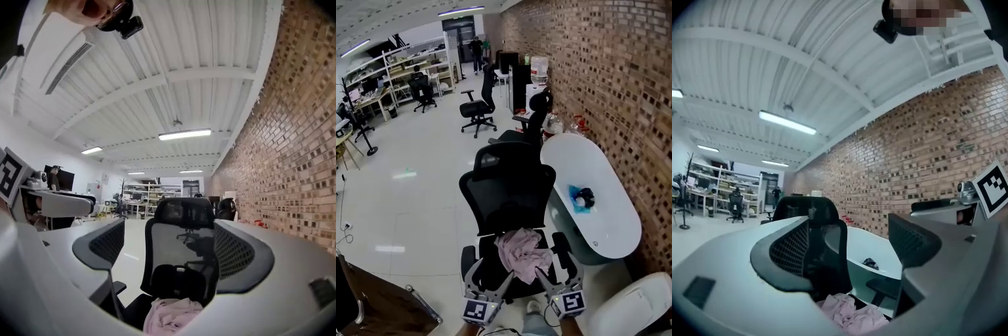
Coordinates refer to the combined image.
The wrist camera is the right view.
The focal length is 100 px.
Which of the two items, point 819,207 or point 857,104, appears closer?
point 819,207

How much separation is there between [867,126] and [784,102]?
5.993 ft

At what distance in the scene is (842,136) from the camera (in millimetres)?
2373

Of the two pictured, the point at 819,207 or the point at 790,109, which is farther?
the point at 790,109

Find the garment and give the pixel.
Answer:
[852,313]

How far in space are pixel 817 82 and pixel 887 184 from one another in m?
2.004

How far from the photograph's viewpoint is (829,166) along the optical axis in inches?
103.07

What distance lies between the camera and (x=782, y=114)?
2.042 meters

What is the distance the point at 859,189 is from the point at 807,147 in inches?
112.20

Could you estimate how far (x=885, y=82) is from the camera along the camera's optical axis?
50.13 inches

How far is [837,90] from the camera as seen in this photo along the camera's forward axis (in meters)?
1.522

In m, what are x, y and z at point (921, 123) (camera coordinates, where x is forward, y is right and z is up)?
(0.964, 1.030, 0.575)

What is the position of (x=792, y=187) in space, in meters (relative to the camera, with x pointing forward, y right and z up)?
(4.731, -2.421, -1.000)

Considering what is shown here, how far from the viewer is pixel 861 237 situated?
1.216m

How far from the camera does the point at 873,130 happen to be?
1.618m

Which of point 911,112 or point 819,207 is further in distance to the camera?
point 911,112

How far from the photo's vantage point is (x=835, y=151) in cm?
252.0

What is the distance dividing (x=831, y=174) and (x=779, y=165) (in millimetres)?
3331
